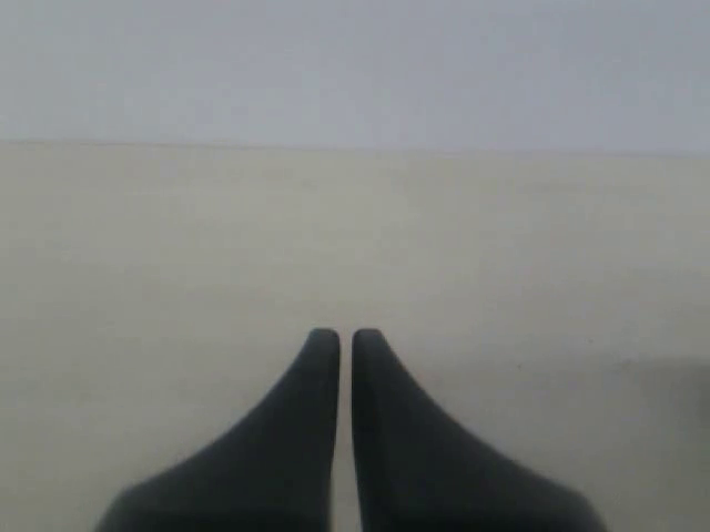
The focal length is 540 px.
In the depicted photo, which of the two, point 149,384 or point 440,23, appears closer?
point 149,384

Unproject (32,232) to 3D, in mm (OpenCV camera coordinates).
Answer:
(-299, -9, 515)

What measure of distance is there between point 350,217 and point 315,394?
1.518ft

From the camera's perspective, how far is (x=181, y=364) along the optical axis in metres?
0.379

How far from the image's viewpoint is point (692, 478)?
1.014 feet

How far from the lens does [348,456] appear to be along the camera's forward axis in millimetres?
105

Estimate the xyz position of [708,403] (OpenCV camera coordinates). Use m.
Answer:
(0.228, 0.104, 0.353)

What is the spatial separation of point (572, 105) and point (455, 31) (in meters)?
0.164

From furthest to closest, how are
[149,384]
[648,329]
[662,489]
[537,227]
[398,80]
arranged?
[398,80], [537,227], [648,329], [149,384], [662,489]

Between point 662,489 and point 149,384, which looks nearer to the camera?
point 662,489

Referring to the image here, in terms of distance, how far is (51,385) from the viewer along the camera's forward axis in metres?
0.361

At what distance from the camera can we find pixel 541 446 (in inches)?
12.84

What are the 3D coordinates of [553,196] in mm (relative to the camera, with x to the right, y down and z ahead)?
(214, -48, 587)

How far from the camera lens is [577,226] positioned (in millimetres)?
535

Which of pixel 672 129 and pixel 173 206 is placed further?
pixel 672 129

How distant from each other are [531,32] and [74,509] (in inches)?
22.30

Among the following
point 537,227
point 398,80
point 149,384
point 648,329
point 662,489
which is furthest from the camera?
point 398,80

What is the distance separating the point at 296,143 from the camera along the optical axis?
667 mm

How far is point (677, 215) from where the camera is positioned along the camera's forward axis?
555 mm

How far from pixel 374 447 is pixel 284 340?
33.6cm

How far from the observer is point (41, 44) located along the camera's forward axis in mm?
605

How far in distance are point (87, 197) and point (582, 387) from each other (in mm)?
496

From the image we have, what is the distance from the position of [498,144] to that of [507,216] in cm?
14.4
